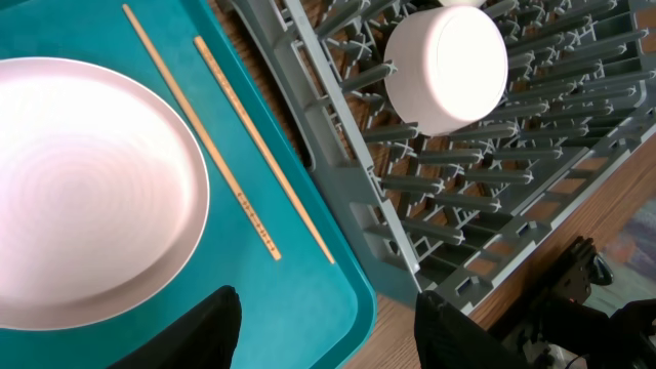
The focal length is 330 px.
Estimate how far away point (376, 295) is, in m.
0.37
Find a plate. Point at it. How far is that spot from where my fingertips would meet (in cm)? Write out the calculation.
Where the fingertips would meet: at (325, 303), depth: about 9.5 cm
Plate: at (88, 195), depth: about 24.7 cm
Ahead = object depth - fingertip depth = 24.7 - 9.5 = 15.2 cm
Right of the fingertips: about -17.9 cm
Down from the fingertips: about -2.6 cm
Total distance = sqrt(ahead^2 + right^2 + down^2) = sqrt(15.2^2 + (-17.9)^2 + (-2.6)^2) = 23.6 cm
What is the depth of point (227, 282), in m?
0.30
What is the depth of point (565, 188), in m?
0.37
